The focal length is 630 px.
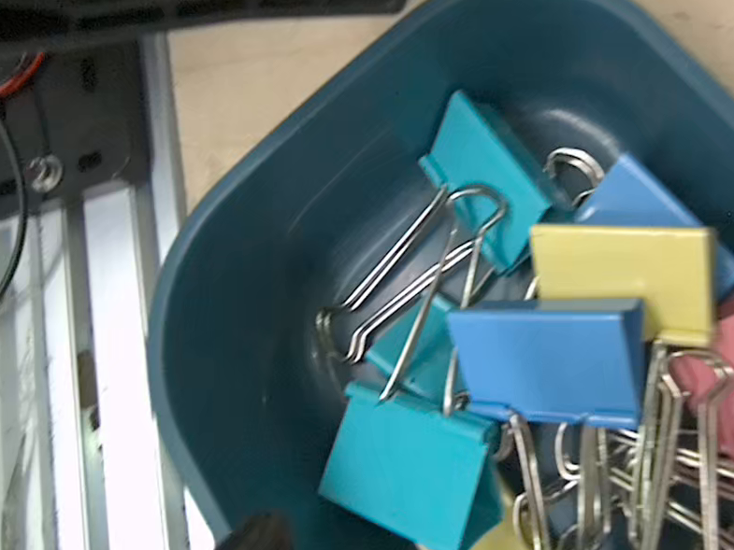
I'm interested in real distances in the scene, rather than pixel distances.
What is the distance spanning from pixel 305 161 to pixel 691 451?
0.452ft

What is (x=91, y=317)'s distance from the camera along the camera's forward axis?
286 mm

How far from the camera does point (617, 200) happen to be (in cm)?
18.5

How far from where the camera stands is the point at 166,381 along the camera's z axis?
0.190 m

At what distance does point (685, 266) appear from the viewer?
0.156 meters

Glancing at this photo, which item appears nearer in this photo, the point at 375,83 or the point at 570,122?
the point at 375,83

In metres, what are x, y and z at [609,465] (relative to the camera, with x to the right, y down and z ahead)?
(0.073, 0.053, 0.183)

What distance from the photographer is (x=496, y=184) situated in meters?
0.198

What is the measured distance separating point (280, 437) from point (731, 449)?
13.5 cm

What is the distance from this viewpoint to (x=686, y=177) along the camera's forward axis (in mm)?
185

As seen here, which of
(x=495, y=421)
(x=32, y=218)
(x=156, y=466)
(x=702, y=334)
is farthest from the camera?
(x=32, y=218)

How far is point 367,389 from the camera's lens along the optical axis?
205 mm

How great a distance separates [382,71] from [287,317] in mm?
91

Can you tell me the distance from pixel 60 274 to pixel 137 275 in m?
0.034

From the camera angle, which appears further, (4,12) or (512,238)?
(512,238)

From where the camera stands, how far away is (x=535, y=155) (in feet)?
0.713

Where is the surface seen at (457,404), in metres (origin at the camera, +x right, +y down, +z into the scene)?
(0.029, 0.036, 0.193)

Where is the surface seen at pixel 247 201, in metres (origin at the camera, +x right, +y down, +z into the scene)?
(-0.032, -0.021, 0.195)

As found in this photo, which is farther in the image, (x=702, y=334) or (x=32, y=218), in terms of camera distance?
(x=32, y=218)

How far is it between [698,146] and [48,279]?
0.255m

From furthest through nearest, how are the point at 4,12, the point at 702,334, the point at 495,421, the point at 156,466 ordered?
the point at 156,466
the point at 495,421
the point at 702,334
the point at 4,12

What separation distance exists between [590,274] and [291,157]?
92 mm

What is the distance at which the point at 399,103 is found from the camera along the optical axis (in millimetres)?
196
